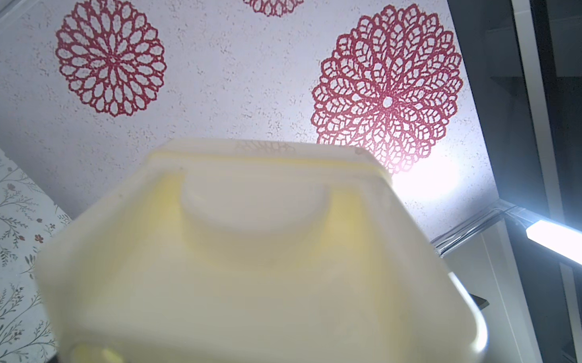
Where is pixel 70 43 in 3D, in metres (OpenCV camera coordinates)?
(-0.432, -0.256, 0.446)

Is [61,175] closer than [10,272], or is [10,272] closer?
[10,272]

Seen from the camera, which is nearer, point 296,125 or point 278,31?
point 278,31

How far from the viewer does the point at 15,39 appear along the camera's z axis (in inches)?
16.24

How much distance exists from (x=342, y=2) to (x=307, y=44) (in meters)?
0.10

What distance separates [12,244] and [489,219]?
45.04 inches

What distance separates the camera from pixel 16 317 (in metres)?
0.31

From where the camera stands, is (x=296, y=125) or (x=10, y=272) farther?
(x=296, y=125)

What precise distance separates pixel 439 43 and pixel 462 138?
0.806 ft

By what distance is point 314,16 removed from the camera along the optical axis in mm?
581

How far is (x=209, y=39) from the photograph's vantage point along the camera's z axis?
527mm

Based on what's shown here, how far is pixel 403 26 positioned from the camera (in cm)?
65.0

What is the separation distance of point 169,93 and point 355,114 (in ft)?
1.43

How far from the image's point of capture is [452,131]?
784 millimetres

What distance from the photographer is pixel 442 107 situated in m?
0.75

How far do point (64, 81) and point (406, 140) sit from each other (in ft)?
2.62

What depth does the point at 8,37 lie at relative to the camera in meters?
0.41

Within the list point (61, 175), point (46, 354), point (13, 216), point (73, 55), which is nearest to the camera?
point (46, 354)

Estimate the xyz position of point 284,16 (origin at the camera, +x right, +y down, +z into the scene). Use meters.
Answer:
(-0.018, -0.325, 0.561)

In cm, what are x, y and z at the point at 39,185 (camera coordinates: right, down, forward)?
(-56.0, 0.8, 50.0)

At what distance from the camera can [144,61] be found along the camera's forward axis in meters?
0.50

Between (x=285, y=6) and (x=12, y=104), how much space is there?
59.2cm

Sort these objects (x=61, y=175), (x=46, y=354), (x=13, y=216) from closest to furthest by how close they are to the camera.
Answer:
1. (x=46, y=354)
2. (x=13, y=216)
3. (x=61, y=175)
